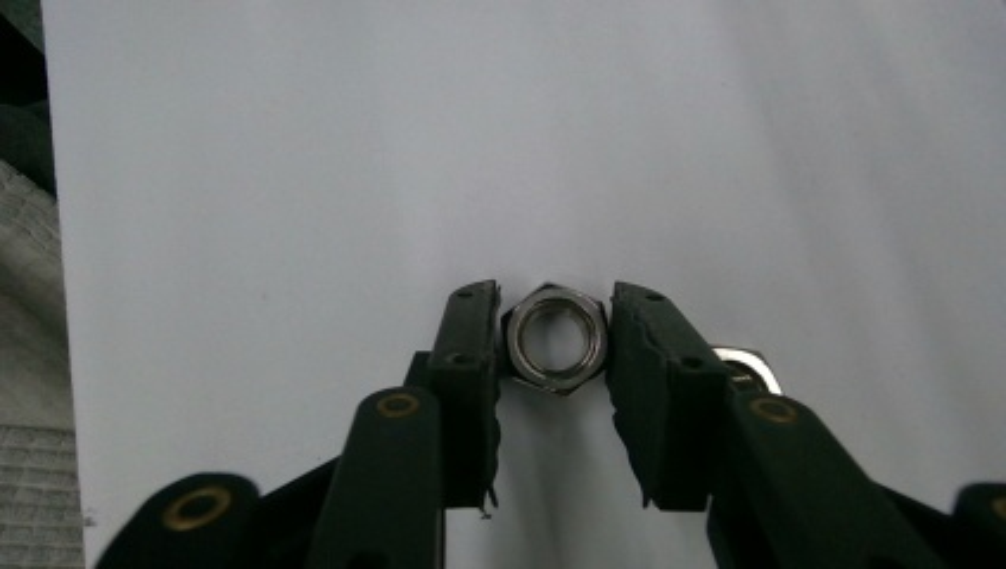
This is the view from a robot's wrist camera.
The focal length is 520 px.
How much jaw opening does the nut located at [554, 302] require? A rough figure will do.
Answer: Measured across, the nut located at [554, 302] comes to 2 cm.
depth of the nut located at [554, 302]
A rough figure will do.
Answer: From the lens, the nut located at [554, 302] is about 10 cm away.
